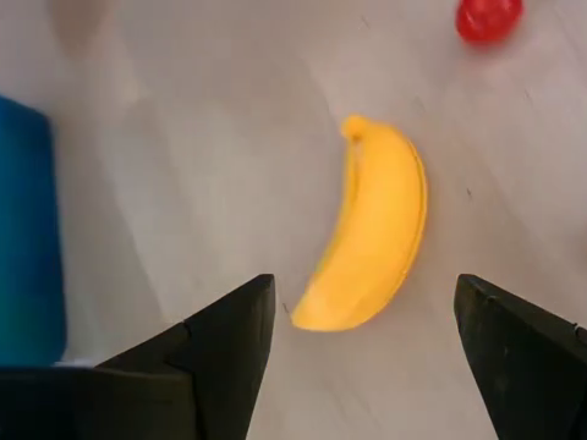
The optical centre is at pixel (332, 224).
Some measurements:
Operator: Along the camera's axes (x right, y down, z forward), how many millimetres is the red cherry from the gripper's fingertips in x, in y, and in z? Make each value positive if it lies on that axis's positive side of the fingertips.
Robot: [48, -96, 37]
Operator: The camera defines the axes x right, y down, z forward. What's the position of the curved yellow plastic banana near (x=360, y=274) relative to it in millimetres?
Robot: [10, 19, 149]
